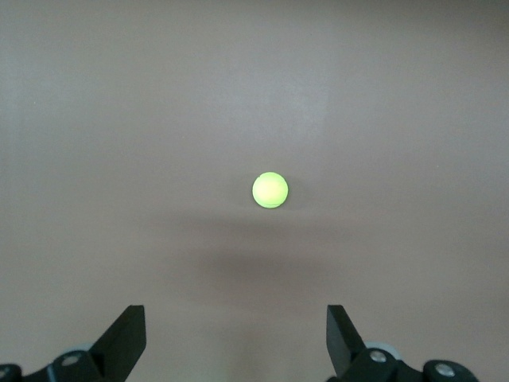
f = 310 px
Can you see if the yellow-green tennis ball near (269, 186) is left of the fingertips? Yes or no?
no
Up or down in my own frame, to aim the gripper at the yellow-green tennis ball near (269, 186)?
up
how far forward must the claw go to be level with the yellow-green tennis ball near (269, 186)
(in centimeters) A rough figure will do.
40cm
